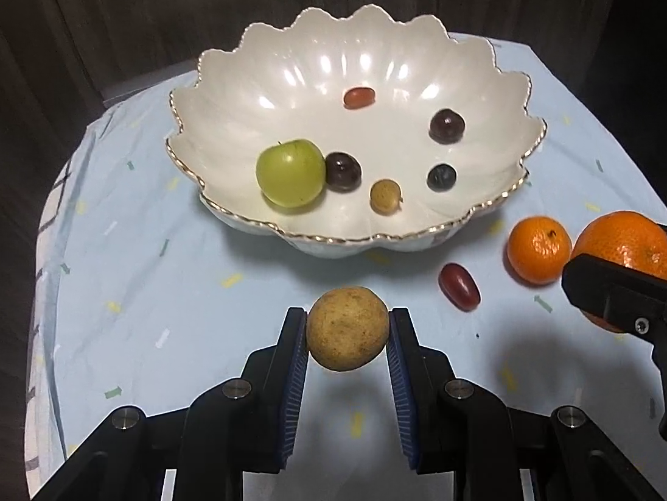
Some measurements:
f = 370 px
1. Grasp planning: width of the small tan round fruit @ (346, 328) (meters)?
The true width of the small tan round fruit @ (346, 328) is 0.026 m.
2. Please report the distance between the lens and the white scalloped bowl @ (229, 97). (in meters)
Seen from the camera, the white scalloped bowl @ (229, 97) lies at a depth of 0.306 m.
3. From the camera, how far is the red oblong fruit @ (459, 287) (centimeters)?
The depth of the red oblong fruit @ (459, 287) is 22.4 cm.
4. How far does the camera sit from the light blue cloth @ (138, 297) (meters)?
Seen from the camera, the light blue cloth @ (138, 297) lies at a depth of 0.231 m.
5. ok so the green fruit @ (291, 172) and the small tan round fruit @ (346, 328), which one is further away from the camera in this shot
Comparing how far the green fruit @ (291, 172) and the small tan round fruit @ (346, 328) are from the camera, the farther is the green fruit.
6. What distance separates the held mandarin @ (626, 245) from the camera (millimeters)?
In camera coordinates, the held mandarin @ (626, 245) has a depth of 98 mm.
